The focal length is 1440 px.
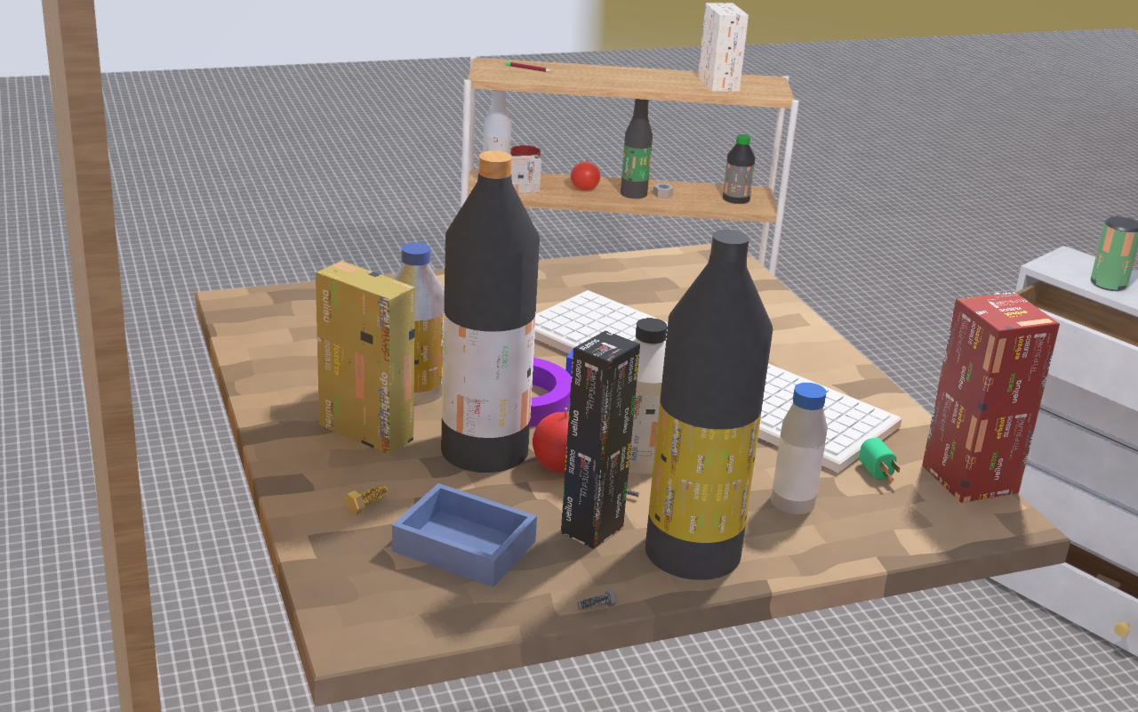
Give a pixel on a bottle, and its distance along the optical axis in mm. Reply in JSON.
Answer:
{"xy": [709, 417], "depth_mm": 1197}

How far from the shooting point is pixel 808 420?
1.333 meters

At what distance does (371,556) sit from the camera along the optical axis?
1.275 metres

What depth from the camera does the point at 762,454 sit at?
4.825ft

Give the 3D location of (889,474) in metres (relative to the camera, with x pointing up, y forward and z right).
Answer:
(-0.118, 1.428, 0.319)

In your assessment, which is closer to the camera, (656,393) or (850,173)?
(656,393)

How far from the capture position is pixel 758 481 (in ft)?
4.670

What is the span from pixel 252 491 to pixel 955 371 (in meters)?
0.692

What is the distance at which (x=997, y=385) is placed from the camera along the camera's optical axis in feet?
4.442

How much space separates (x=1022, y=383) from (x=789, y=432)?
0.230 meters

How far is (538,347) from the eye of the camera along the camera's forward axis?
1651 mm

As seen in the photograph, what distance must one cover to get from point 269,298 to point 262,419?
0.287m

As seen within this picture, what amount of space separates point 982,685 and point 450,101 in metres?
3.395

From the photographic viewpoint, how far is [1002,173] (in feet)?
16.449

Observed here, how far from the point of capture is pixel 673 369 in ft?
3.936

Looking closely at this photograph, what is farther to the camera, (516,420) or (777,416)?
(777,416)

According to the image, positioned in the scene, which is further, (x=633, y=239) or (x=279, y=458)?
(x=633, y=239)

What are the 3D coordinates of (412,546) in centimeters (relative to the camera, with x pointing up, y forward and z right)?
(-16.8, 127.0, -13.9)
